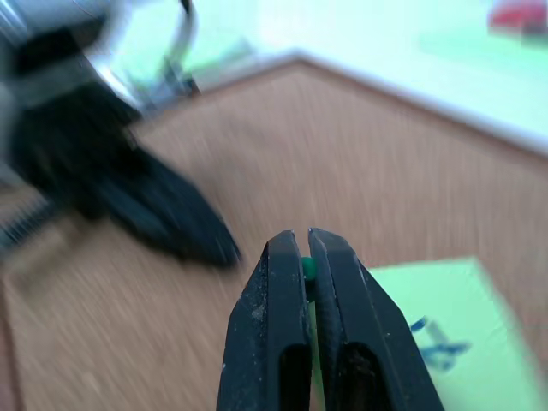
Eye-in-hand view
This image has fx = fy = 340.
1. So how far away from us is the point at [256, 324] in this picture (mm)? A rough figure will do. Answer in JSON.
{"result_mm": 65}
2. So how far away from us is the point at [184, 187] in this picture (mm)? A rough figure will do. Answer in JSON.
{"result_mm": 166}
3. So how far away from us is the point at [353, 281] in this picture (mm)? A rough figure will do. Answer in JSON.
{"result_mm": 71}
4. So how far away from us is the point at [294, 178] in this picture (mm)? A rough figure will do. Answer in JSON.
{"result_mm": 204}
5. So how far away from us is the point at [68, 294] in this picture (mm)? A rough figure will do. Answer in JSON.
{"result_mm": 150}
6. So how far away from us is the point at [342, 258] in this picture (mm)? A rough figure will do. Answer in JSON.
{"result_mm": 79}
